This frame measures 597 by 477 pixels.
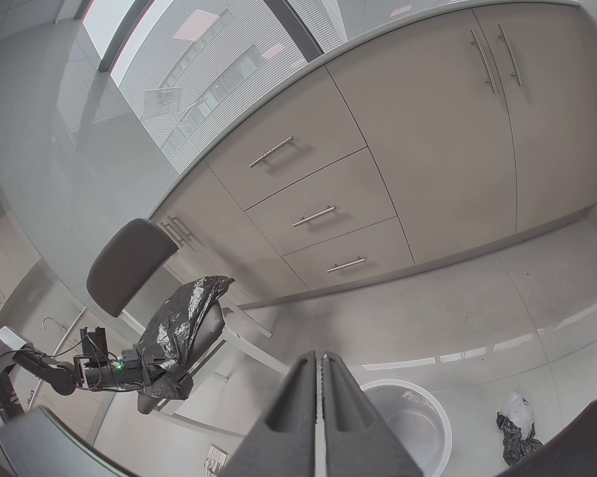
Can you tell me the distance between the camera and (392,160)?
0.462m

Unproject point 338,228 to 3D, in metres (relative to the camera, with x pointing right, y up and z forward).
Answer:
(0.128, 0.032, 0.637)

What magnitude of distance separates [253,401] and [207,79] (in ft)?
4.941

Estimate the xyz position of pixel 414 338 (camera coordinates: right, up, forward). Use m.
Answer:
(0.377, -0.328, 0.551)

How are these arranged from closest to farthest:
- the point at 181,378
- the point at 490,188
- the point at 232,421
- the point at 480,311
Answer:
1. the point at 181,378
2. the point at 490,188
3. the point at 480,311
4. the point at 232,421

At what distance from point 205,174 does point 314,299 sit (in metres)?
0.743

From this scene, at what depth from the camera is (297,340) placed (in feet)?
2.768

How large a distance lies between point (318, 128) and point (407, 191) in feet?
0.950

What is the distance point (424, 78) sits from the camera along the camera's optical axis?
0.323 m

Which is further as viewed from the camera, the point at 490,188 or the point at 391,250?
the point at 391,250

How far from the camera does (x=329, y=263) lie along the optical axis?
2.447 ft

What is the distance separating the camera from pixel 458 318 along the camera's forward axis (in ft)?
1.648

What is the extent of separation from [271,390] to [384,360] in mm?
471

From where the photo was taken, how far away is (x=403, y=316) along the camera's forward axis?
2.093 feet

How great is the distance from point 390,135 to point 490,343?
64.0cm

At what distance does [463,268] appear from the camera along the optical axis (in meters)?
0.616

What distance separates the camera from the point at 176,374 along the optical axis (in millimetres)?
354

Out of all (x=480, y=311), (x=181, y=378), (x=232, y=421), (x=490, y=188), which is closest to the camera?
(x=181, y=378)

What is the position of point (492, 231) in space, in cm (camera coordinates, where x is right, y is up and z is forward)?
(61.5, 2.9, 47.3)

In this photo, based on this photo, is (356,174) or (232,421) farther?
(232,421)

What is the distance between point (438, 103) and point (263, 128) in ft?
1.422

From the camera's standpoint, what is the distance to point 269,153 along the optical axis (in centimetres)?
50.9

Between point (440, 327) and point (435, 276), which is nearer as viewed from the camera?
point (440, 327)
